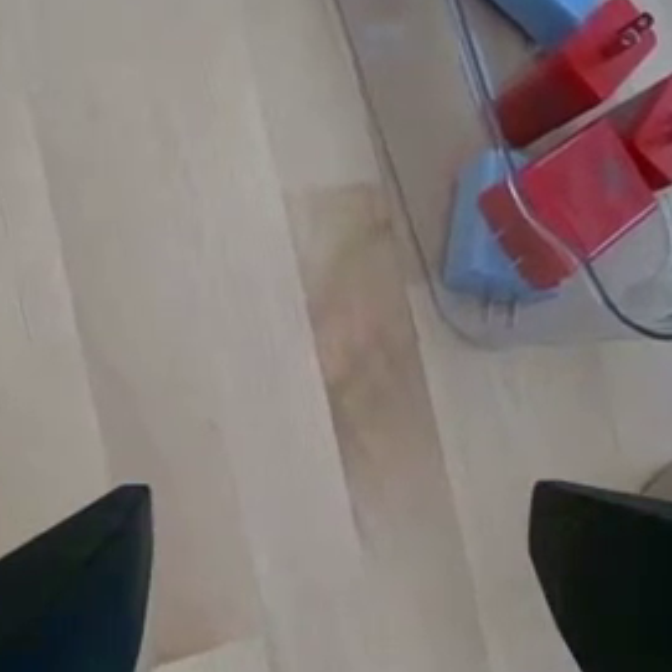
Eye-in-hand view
Cropping away the half of the image without the red plug block at column 586, row 192, which half would be kept, right or left? right
Suppose the wrist-camera picture is spun 180 degrees. Of the red plug-shaped block at column 574, row 78 or the red plug block at column 586, row 192, which ends up closer to the image's bottom? the red plug-shaped block
